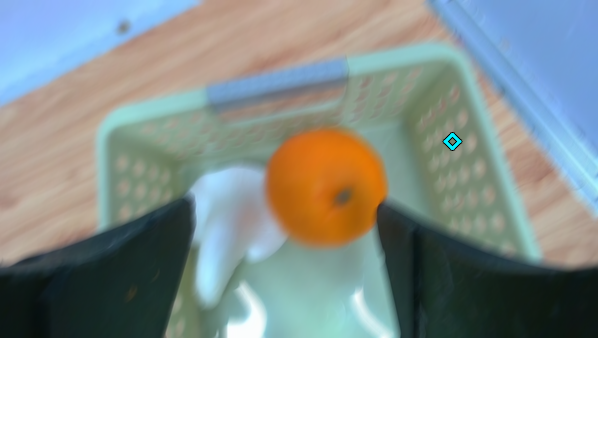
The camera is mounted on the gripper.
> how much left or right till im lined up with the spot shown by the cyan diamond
Right 4.0 inches
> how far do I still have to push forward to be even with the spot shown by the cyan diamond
About 1.9 inches
